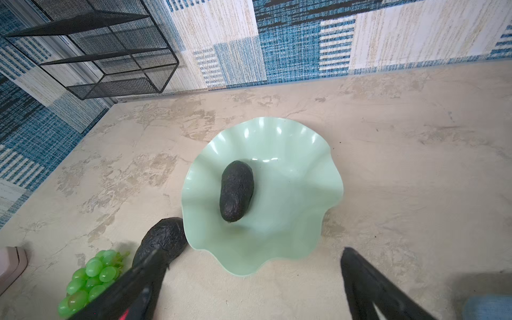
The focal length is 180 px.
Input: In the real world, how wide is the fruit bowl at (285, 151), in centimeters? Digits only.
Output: 22
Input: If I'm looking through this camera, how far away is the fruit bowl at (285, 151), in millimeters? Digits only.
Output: 315
